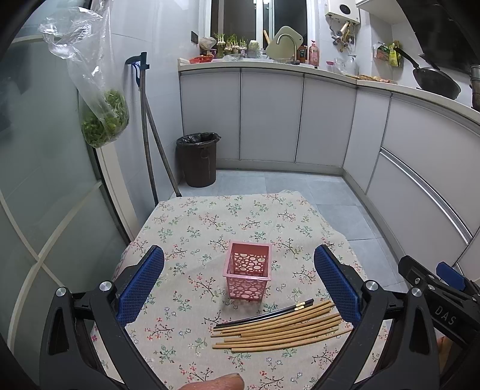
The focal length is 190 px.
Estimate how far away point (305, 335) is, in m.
0.26
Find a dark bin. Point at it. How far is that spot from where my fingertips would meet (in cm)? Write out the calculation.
Where the fingertips would meet: at (239, 244), depth ≈ 13.1 cm
Dark bin: at (200, 159), depth ≈ 107.1 cm
Ahead = object depth - fingertip depth = 107.1 - 13.1 = 94.0 cm
Right of the fingertips ≈ -23.7 cm
Down from the fingertips ≈ -25.0 cm
Distance = √(ahead² + right² + down²) = √(94.0² + (-23.7)² + (-25.0)²) = 100.1 cm
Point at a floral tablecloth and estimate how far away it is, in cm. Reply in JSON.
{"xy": [210, 222], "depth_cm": 51.5}
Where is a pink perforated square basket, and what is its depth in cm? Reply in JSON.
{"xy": [248, 270], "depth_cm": 37.5}
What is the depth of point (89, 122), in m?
0.22
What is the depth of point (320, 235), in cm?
46.0
